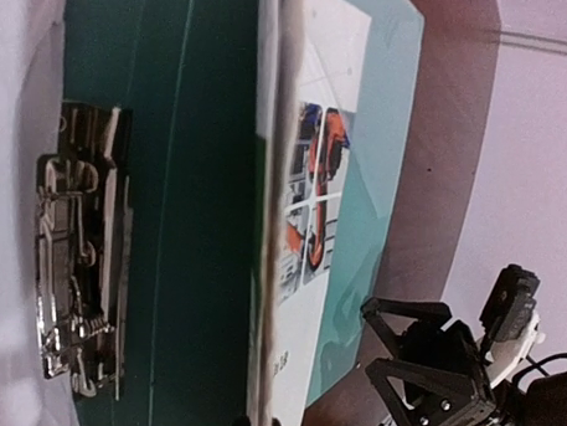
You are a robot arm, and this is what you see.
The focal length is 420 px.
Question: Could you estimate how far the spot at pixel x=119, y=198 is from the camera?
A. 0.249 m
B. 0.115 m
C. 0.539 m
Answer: B

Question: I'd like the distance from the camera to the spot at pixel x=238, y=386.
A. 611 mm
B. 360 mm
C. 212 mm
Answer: C

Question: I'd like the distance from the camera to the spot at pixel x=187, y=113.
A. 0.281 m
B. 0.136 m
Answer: B

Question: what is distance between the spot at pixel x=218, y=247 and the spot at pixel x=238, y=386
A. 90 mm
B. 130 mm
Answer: A

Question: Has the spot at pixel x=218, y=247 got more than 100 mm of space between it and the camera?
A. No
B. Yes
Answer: B

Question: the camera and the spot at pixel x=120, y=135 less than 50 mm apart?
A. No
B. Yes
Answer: A

